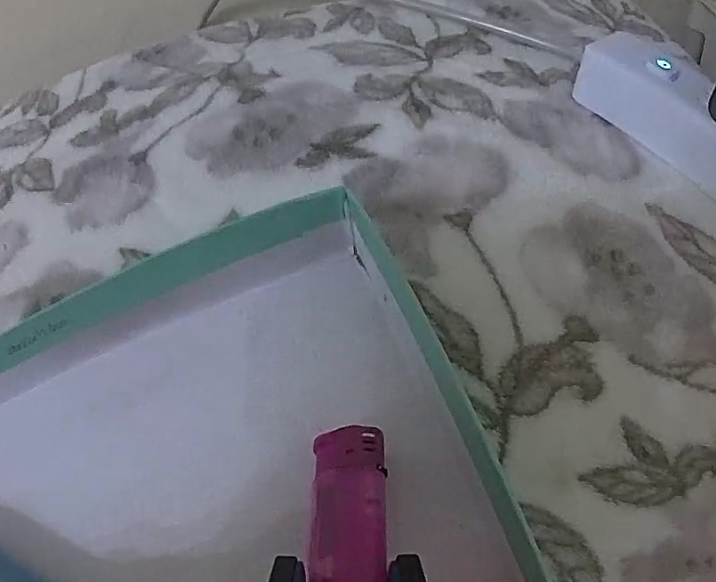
[request] Compute the norm of the vector from the point at <462, 319> to the pink lighter near <347, 577>.
[reply] Looks like 9.4 cm.
[request] Compute the norm of the vector from the point at <192, 36> to the point at <350, 326>.
[reply] Looks like 24.3 cm.
[request] Compute the norm of the vector from the point at <513, 481> to the point at <715, 363>.
[reply] Looks like 8.9 cm.
[request] Compute the norm of the vector from the point at <549, 99> to the point at <627, 456>.
[reply] Looks like 17.3 cm.
[request] How much depth separates the pink lighter near <347, 577> from the point at <715, 363>?
[reply] That's about 5.0 cm.
[request] What distance is the point at <549, 99> from the camera at?
[reply] Roughly 24.4 cm from the viewpoint.
[request] From the camera, how far is the point at <350, 326>?
[reply] 17.7 cm, roughly.
[request] How much distance separates the camera from the point at <513, 481>?
[reply] I'd say 14.6 cm.
